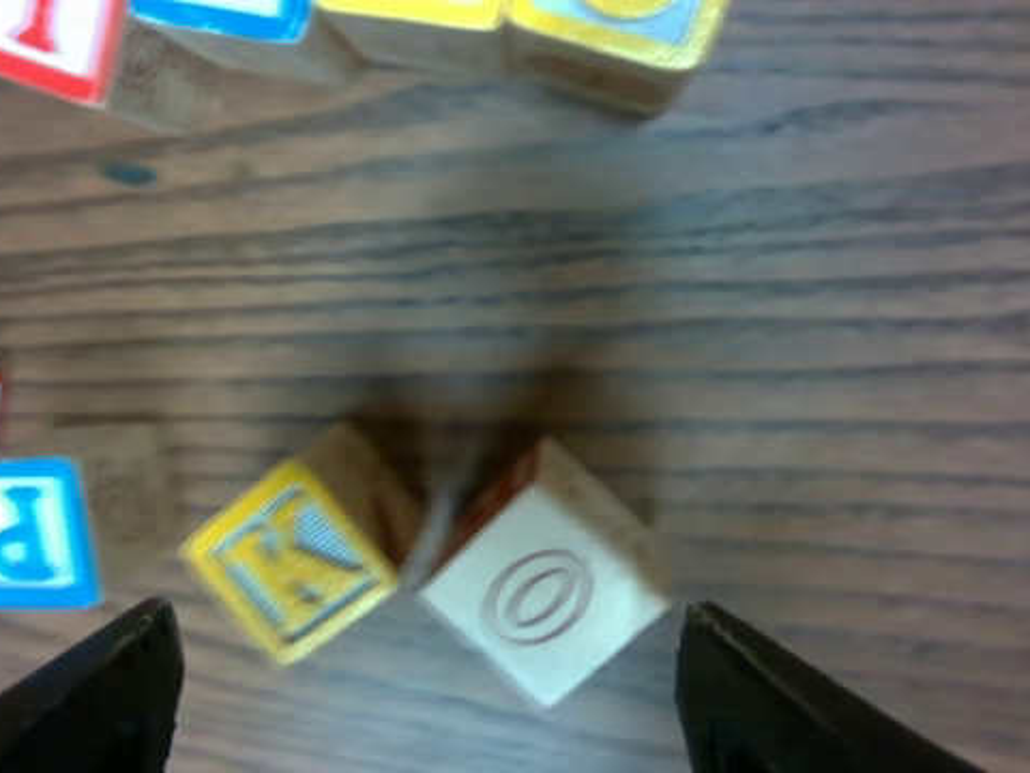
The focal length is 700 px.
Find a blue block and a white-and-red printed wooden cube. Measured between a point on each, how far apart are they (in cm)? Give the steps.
Blue block: at (18, 529), depth ≈ 13.2 cm
White-and-red printed wooden cube: at (67, 46), depth ≈ 11.4 cm
Difference in the image plane ≈ 8.6 cm
Depth difference = 13.2 - 11.4 = 1.8 cm
Distance = sqrt(difference in the image plane^2 + depth difference^2) = sqrt(8.6^2 + 1.8^2) = 8.8 cm
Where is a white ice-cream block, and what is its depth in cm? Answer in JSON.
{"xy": [61, 514], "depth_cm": 13.0}
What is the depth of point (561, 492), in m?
0.114
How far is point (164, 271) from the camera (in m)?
0.150
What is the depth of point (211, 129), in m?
0.143
